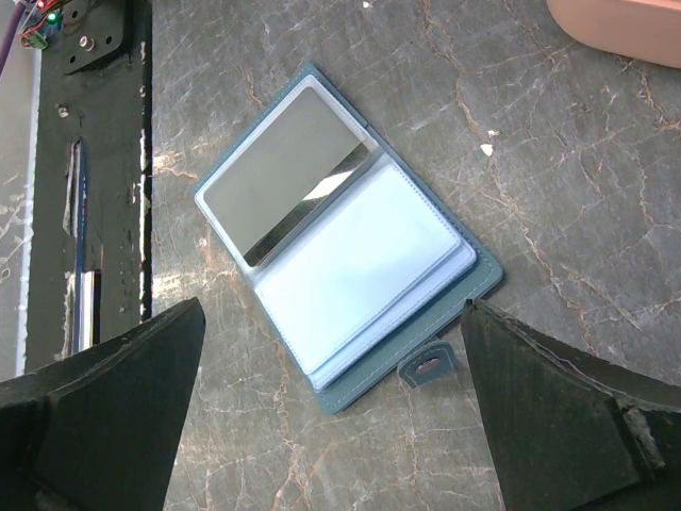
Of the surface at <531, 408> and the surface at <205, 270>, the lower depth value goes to the surface at <531, 408>.
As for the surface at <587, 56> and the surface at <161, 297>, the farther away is the surface at <161, 297>.
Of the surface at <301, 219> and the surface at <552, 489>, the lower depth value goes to the surface at <552, 489>.
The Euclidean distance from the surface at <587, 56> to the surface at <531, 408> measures 6.5 inches.
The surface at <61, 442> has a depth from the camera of 2.9 inches.
